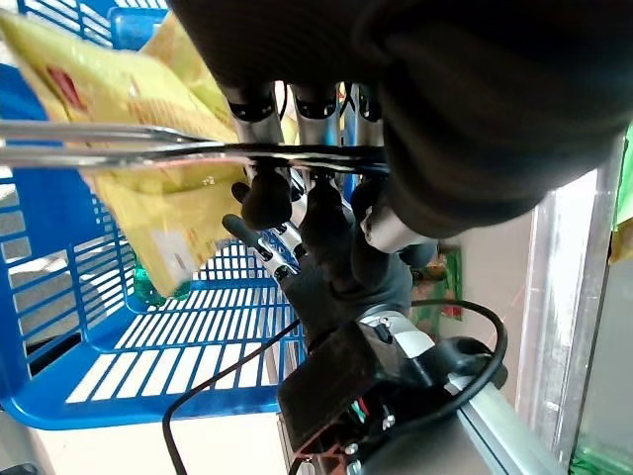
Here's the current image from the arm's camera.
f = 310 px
Query: Is the gap between the camera and pixel [350, 351] smaller than 80 millimetres? (yes/no)
Result: no
Query: Which lies at the greater depth: pixel [485, 193] or pixel [504, 459]?
Result: pixel [504, 459]
Query: Quick one: depth of pixel [252, 188]? Measure in mm.
Result: 125 millimetres
